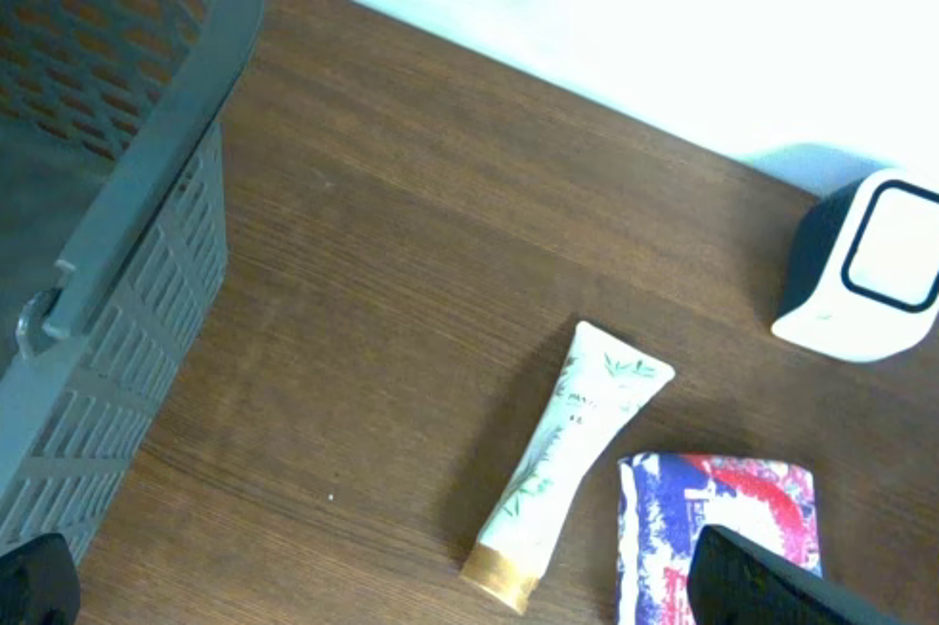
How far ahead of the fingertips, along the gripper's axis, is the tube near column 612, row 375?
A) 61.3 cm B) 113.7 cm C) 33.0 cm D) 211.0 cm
C
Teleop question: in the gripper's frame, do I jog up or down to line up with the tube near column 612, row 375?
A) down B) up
A
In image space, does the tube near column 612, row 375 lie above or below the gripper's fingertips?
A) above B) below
A
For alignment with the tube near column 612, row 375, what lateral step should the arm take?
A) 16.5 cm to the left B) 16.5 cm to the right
B
